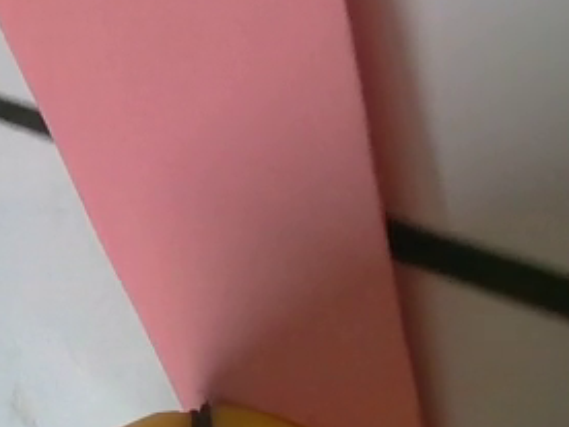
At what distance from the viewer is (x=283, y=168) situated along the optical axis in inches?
3.04

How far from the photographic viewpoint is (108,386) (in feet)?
0.368

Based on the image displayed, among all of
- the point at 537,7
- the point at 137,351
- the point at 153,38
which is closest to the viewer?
the point at 537,7

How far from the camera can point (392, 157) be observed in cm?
7.3

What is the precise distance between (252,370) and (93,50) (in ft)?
0.130

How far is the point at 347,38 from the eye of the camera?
69 mm

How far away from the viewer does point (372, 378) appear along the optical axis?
0.079 meters

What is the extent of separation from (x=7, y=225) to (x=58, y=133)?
26 mm

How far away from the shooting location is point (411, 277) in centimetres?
7.5

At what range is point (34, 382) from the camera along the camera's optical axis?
125 mm

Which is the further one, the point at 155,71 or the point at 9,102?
the point at 9,102

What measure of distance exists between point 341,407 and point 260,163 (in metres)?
0.025

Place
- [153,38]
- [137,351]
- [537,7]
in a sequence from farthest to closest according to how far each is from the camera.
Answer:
[137,351], [153,38], [537,7]

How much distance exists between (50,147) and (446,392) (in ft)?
0.196

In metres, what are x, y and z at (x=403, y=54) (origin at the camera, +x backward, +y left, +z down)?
(-0.069, -0.010, -0.013)

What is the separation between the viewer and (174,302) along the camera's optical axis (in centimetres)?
9.4

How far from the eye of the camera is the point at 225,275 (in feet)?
0.284

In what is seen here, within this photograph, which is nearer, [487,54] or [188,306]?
[487,54]

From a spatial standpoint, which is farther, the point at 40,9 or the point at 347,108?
the point at 40,9

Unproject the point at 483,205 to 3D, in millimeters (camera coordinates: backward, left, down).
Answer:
(-69, -16, -1)

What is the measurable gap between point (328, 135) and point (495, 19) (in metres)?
0.017

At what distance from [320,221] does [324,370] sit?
0.61 inches

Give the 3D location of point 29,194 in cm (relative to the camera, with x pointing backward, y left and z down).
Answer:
(-11.2, 3.6, -0.3)
